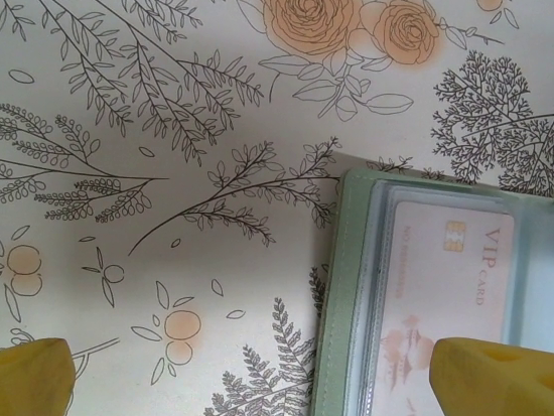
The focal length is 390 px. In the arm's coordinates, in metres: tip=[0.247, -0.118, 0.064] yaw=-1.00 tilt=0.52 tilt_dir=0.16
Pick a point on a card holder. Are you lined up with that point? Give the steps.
Card holder: at (431, 265)
Spot straight below the gripper: (233, 306)
Offset right in the image ≈ 0.074 m
Offset up in the image ≈ 0.013 m
Image right, in the arm's axes = (cos(yaw), sin(yaw)) = (cos(-1.00), sin(-1.00)) = (0.540, -0.841)
Image up, in the arm's axes = (-sin(yaw), cos(yaw)) = (0.841, 0.540)
Move = offset right · image right + offset up · image up = 0.074 · (0.540, -0.841) + 0.013 · (0.841, 0.540) = (0.051, -0.055) m
Goal = tip + move = (0.247, -0.118) + (0.051, -0.055) = (0.298, -0.173) m
Length of the move = √(0.051² + (-0.055)²) = 0.075 m
Lined up (within 0.02 m)? 0.075 ≥ 0.02, so no
